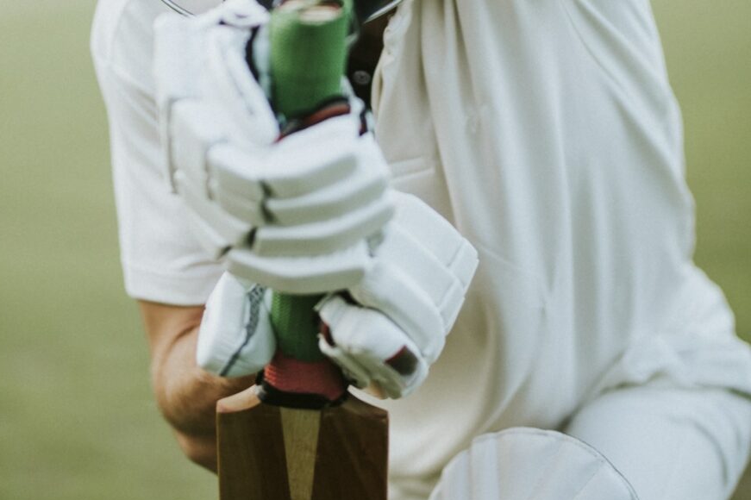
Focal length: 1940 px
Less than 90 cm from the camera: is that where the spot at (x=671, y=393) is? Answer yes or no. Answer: No
